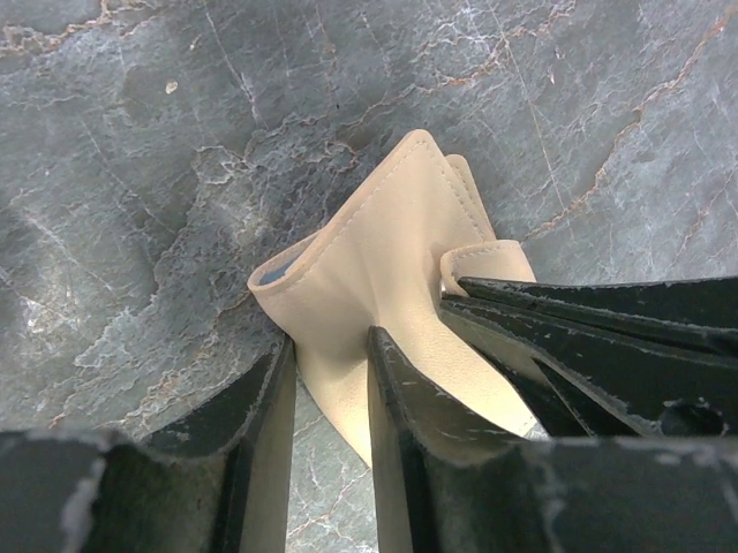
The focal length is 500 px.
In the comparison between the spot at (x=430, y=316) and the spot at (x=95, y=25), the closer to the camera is the spot at (x=95, y=25).
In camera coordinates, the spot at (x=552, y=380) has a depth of 122 mm.
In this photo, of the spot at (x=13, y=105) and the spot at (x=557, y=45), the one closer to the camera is the spot at (x=13, y=105).
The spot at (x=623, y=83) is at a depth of 183 mm.
